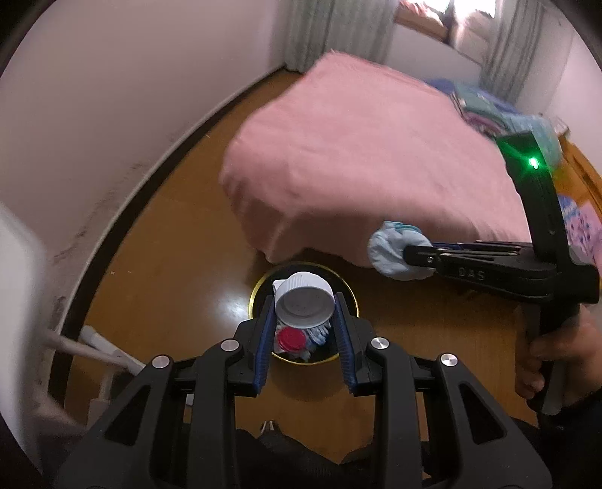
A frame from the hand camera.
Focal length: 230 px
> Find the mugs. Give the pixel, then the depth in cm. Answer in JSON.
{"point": null, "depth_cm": null}
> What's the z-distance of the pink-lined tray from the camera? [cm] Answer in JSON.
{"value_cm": null}
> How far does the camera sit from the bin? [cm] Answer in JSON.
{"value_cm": 51.0}
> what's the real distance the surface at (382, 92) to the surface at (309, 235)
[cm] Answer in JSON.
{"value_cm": 102.6}
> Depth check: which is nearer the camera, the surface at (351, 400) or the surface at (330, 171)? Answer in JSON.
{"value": "surface at (330, 171)"}
